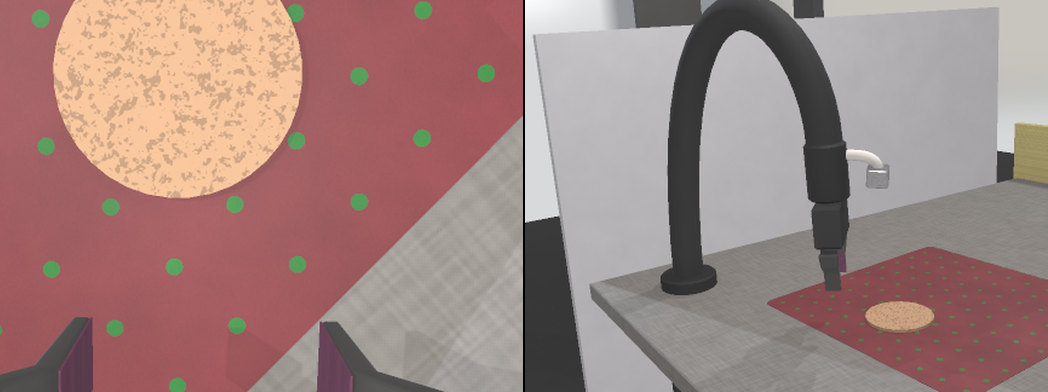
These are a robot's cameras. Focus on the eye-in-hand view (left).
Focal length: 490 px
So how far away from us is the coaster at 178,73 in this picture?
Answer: 182 mm
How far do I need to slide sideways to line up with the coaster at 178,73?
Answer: 10 mm left
